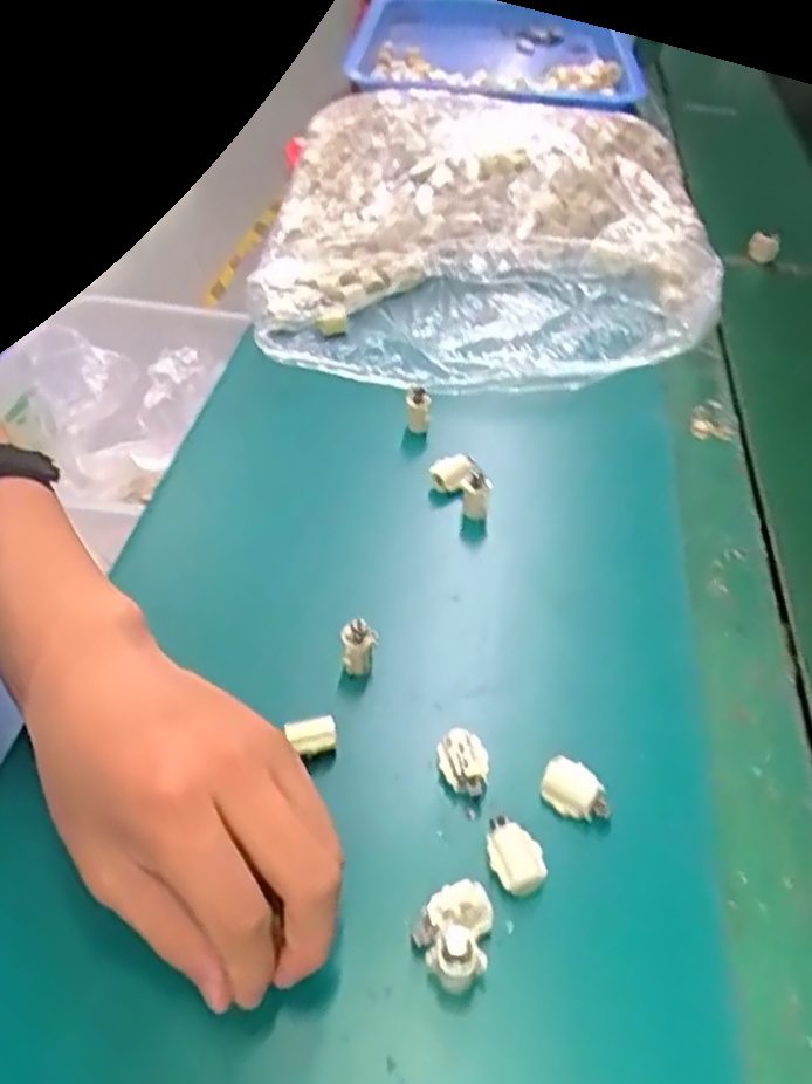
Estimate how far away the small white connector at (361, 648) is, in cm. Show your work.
Endpoints: (357, 618), (362, 678)
Real span ≈ 2.8 cm
Span in pixels = √((362 − 357)² + (678 − 618)²) = 60 px
Focal length ≈ 850 px
Distance from the camera = focal length × real span / span in pixels = 850 × 2.8 / 60 = 39.7 cm
